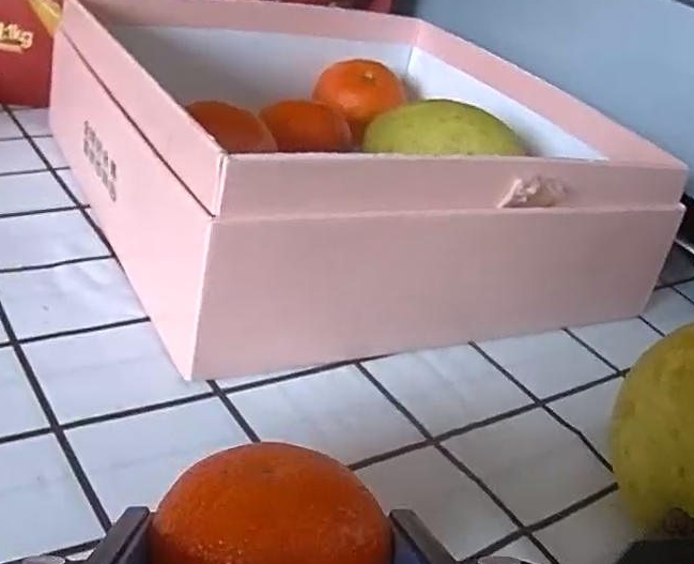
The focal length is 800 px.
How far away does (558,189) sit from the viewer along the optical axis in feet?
0.84

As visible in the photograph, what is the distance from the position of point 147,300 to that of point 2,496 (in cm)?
8.9

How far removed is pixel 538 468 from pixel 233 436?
0.290 ft

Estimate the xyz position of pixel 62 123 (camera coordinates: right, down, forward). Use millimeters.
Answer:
(-122, -70, 329)

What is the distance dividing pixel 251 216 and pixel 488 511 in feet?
0.32

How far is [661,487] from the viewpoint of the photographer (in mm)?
186

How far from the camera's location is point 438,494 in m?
0.20

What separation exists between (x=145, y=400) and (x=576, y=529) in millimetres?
122

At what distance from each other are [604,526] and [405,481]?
59mm

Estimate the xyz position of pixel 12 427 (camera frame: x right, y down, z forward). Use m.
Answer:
(-0.085, 0.037, 0.189)

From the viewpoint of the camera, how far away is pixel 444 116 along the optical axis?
0.31 metres

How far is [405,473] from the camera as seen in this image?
0.686 ft

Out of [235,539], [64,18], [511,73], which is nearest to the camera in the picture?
[235,539]

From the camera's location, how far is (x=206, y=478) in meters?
0.13

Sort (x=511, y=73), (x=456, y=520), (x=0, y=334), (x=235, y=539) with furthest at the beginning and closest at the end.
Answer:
(x=511, y=73)
(x=0, y=334)
(x=456, y=520)
(x=235, y=539)

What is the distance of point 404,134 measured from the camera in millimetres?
309

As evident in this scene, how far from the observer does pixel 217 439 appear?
20.4cm

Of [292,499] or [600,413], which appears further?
[600,413]

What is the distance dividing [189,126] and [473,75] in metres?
0.23

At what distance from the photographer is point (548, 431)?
9.45 inches

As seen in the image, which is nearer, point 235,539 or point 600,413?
point 235,539

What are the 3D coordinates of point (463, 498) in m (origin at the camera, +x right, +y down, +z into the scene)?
(0.032, 0.057, 0.205)
